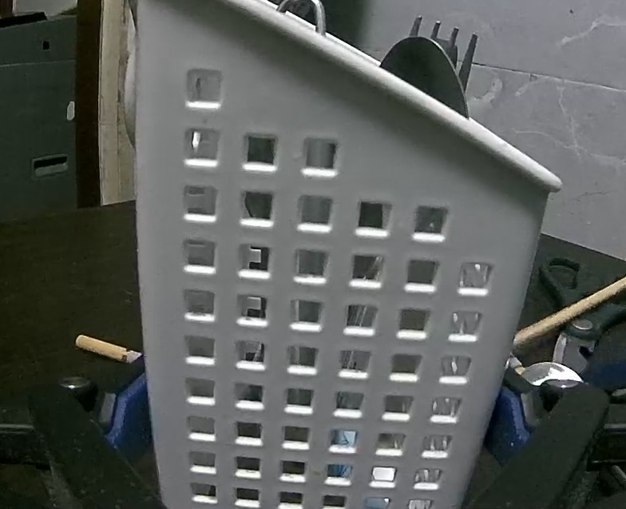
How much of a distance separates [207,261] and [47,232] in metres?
0.371

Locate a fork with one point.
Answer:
(468,61)

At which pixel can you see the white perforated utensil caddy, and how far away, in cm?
(337, 300), 9.9 cm

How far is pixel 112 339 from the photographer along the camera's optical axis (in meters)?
0.295

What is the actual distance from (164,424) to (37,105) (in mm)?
1054

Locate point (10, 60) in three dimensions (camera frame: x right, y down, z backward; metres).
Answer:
(-0.538, -0.335, -0.923)

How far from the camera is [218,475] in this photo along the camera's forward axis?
0.375 ft

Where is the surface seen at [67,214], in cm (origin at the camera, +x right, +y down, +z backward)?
(-19.9, -3.0, -45.5)

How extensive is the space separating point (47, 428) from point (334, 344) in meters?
0.050

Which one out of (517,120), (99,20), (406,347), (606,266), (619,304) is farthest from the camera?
(99,20)

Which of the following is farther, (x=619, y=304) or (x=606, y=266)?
(x=606, y=266)

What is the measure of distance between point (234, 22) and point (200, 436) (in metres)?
0.076

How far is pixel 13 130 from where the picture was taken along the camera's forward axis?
977mm

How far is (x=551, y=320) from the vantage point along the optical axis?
33.8 cm

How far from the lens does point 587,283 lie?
0.415 m

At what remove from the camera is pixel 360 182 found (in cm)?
9.1

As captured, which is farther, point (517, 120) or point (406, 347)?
point (517, 120)

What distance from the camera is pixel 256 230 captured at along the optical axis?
9.4 cm

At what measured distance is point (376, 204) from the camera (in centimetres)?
9.3
